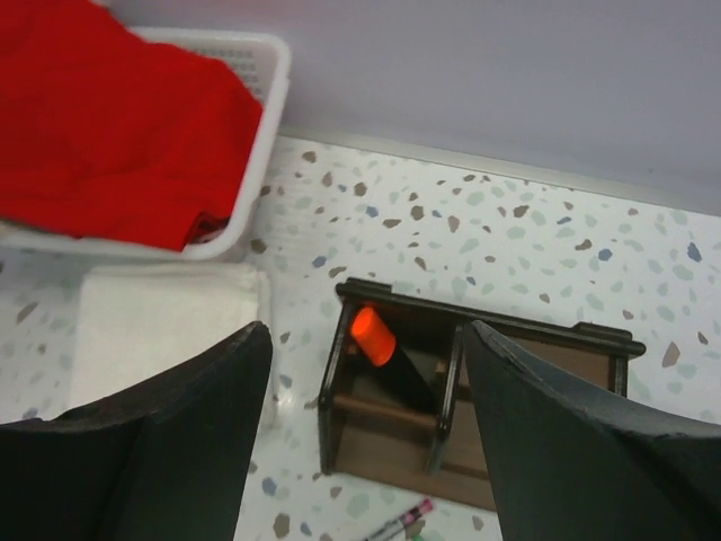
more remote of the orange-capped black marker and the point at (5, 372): the point at (5, 372)
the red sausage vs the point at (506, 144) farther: not in this picture
